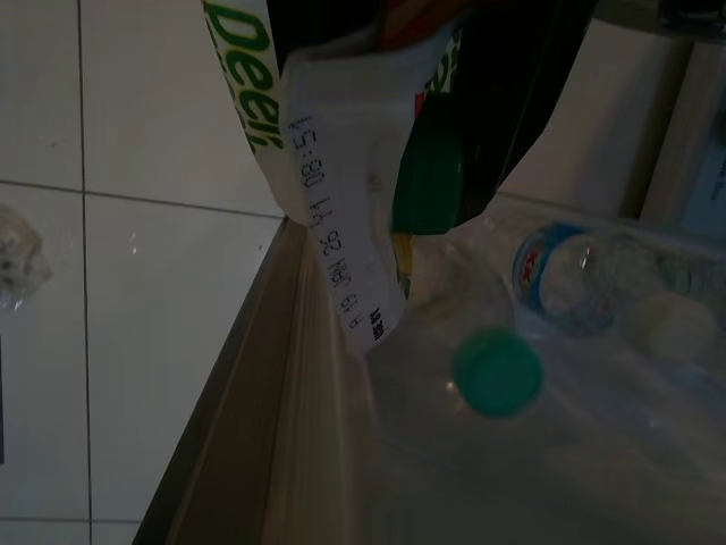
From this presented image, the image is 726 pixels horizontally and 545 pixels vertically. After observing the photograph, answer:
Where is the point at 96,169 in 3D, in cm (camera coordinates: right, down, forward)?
(-36.0, -15.5, 61.0)

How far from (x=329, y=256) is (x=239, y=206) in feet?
2.009

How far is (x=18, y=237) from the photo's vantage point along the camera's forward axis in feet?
2.033

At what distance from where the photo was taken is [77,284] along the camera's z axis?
2.164 ft

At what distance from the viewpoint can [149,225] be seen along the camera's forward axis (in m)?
0.643

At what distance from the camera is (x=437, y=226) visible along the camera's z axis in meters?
0.080

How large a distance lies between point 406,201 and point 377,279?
14mm

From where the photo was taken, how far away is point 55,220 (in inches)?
24.65

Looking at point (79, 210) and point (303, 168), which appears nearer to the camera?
point (303, 168)

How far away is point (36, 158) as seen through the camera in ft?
1.968

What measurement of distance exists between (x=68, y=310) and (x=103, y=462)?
0.912ft

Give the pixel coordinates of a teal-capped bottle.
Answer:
(495, 371)

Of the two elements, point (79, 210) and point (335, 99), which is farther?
point (79, 210)

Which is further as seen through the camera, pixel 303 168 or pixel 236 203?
pixel 236 203

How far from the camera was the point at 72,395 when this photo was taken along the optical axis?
717mm

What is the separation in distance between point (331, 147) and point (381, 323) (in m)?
0.035

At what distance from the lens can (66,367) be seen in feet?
2.301

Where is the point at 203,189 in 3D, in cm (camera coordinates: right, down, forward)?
(-22.3, -13.3, 63.4)
